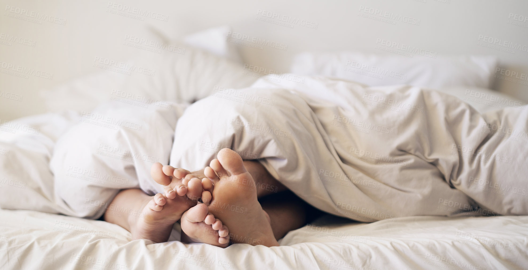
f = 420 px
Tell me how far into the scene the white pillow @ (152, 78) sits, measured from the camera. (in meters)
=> Approximately 1.27 metres
